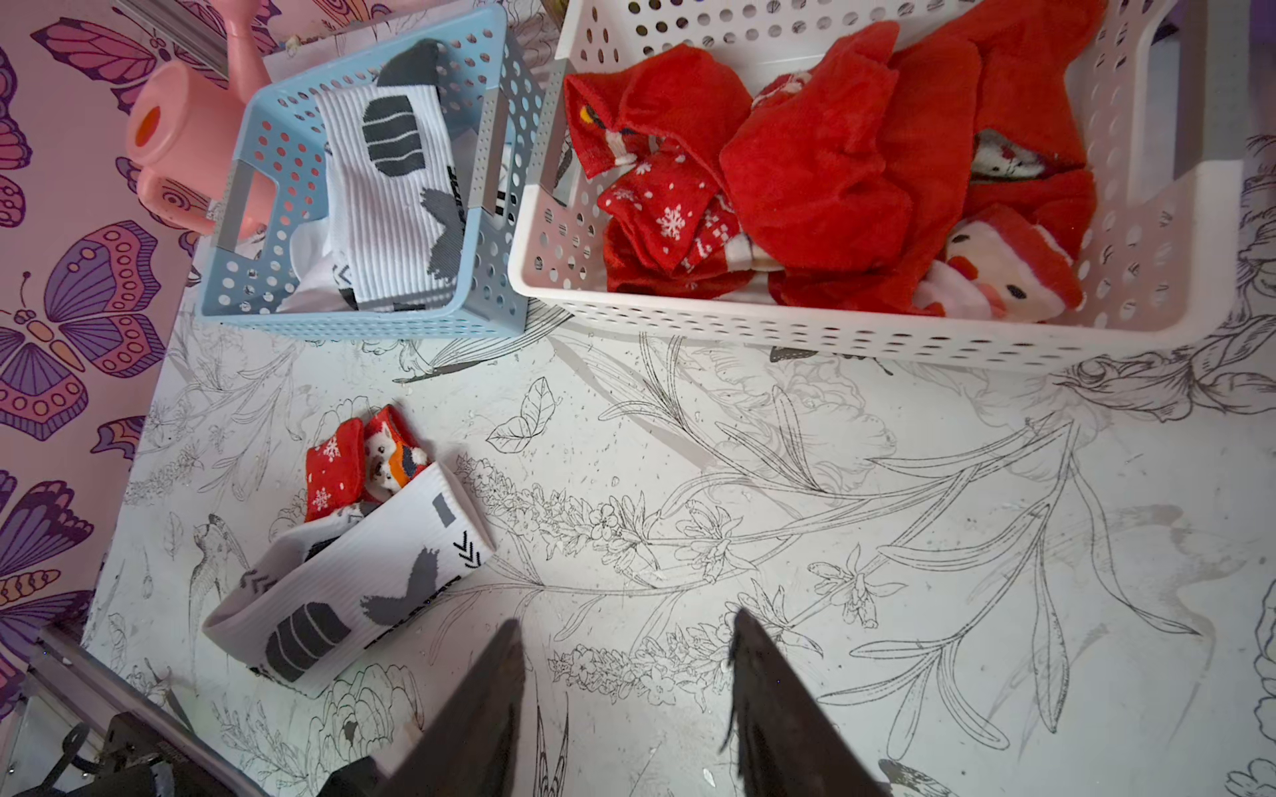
1. In this photo, which way must the patterned white sock at pixel (x=360, y=593) travel vertically to reach the red snowflake sock at pixel (x=336, y=467): up or down?
Up
2. Which direction must the patterned white sock at pixel (x=360, y=593) be moved, horizontally, to be centred in the photograph?
Right
3. For the red snowflake sock at pixel (x=336, y=467) to end up horizontally centred in the image, which way sideways does it need to move?
Right
